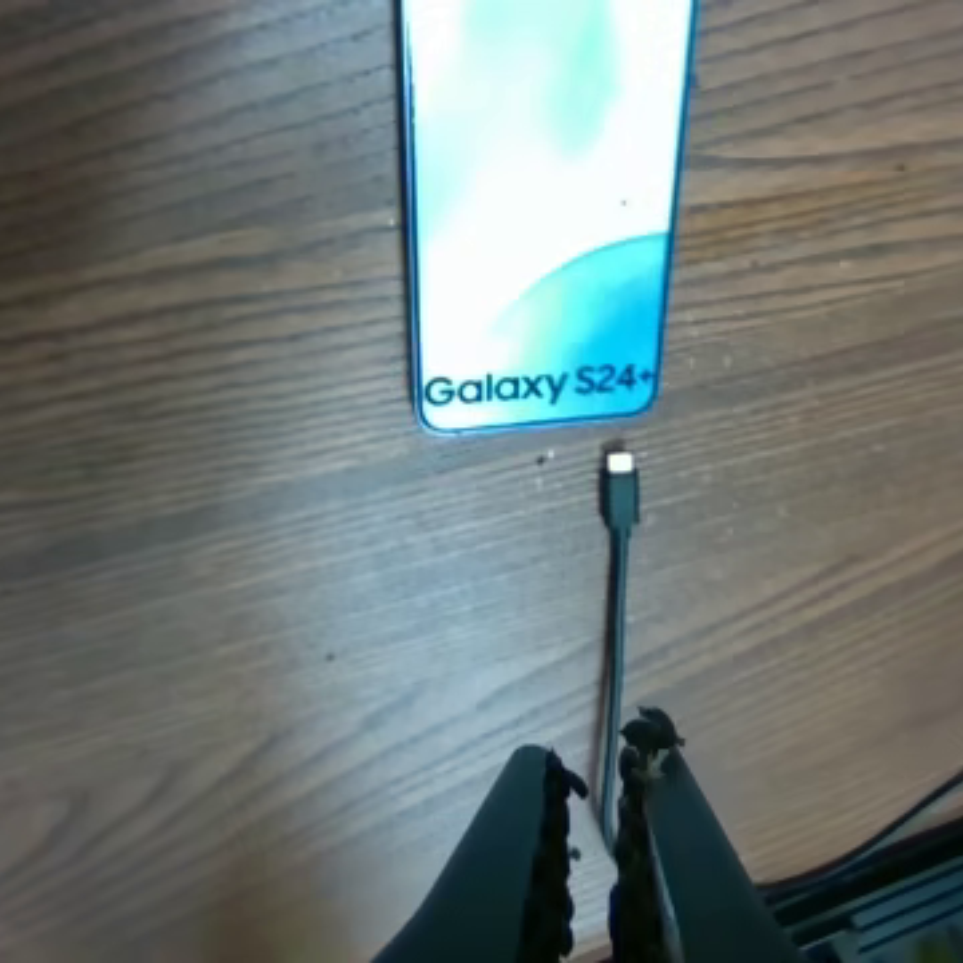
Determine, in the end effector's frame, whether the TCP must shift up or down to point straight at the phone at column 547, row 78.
up
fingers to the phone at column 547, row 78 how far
184 millimeters
